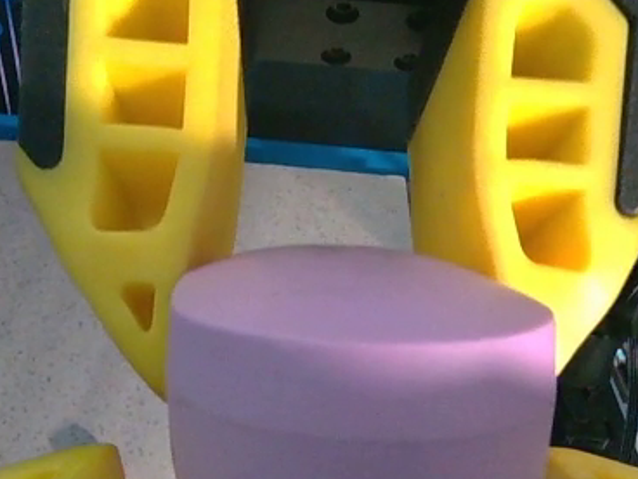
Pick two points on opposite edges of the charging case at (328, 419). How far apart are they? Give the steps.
Real size ~ 3.5 cm
Opposite edges: (169, 419), (552, 419)
Size in pixels = 552 - 169 = 383 px
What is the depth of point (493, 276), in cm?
8.8
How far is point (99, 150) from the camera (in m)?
0.084
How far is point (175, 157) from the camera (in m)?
0.086
